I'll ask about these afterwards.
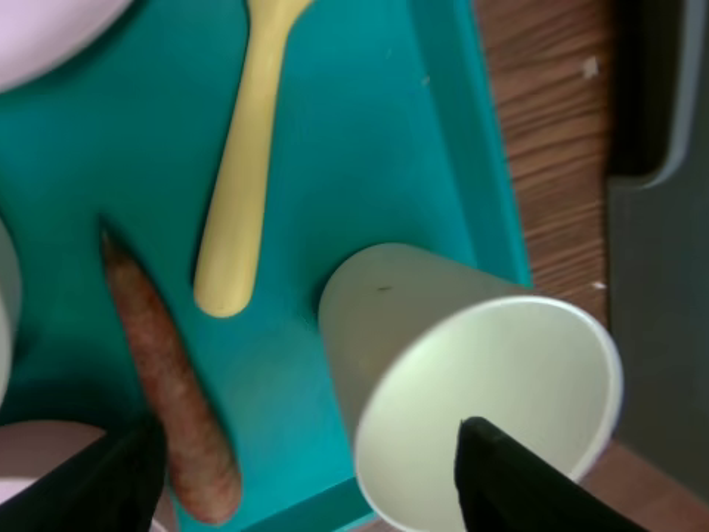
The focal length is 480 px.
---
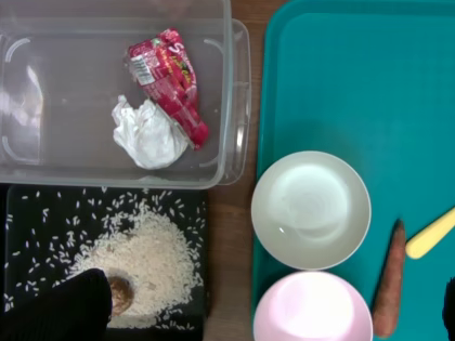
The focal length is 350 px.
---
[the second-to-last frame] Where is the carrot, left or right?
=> left
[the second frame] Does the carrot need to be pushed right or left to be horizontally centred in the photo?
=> left
